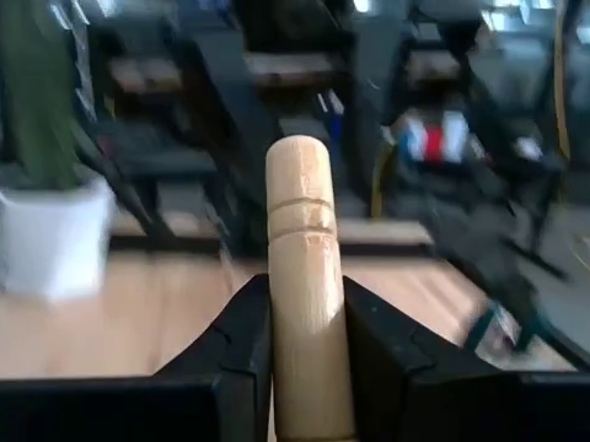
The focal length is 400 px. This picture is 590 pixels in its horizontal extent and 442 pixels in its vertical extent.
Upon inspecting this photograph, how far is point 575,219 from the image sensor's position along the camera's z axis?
4.417 metres

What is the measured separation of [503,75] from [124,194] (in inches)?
161.99

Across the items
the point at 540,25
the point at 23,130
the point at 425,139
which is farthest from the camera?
the point at 540,25

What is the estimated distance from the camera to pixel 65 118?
46.4 centimetres

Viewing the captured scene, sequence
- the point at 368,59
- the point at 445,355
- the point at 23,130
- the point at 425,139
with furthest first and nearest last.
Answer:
the point at 425,139
the point at 23,130
the point at 368,59
the point at 445,355

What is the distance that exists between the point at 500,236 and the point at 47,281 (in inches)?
145.96

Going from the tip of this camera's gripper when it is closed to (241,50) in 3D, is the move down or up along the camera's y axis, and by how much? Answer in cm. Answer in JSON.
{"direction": "up", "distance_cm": 9.8}

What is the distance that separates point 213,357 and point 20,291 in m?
0.557

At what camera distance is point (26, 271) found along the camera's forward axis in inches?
18.93

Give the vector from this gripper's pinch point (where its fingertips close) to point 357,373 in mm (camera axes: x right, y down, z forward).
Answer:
(9, 12, -30)

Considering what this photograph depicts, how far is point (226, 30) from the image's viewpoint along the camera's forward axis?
0.182 meters

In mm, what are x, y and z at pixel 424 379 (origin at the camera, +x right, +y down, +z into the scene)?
(18, 22, 56)

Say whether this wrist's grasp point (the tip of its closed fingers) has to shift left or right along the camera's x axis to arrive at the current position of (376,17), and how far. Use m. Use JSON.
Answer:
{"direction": "right", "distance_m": 0.037}

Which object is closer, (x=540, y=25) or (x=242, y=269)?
(x=242, y=269)

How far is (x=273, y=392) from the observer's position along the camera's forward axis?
0.083m

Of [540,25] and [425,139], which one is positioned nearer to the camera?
[425,139]

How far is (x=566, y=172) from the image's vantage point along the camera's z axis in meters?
3.004

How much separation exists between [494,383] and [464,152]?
273.3cm

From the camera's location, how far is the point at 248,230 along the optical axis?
676 millimetres

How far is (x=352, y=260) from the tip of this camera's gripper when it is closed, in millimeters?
621

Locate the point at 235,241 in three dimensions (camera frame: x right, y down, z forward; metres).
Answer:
(-0.103, 0.035, 0.676)

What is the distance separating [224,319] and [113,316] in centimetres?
46.6

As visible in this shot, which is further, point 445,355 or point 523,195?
point 523,195

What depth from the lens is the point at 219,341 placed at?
0.067 meters

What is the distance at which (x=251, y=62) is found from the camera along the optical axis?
195 millimetres

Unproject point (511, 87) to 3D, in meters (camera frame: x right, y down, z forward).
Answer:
(2.042, -1.261, 3.869)

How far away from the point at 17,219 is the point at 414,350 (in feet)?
1.692
